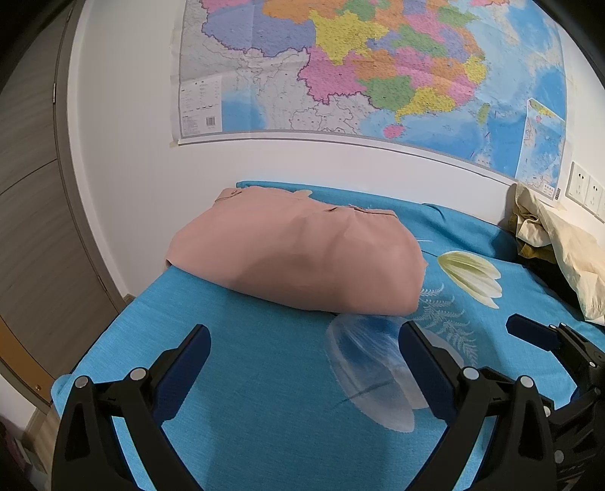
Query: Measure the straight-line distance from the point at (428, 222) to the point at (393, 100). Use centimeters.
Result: Just about 24.3 centimeters.
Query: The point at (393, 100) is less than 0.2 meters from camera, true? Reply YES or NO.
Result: NO
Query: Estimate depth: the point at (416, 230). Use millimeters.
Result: 413 millimeters or so.
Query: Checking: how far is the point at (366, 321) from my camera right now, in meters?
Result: 0.225 meters or so.
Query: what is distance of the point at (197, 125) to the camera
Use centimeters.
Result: I'd estimate 44.1 centimeters.
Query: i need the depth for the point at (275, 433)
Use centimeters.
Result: Roughly 13.3 centimeters from the viewpoint.
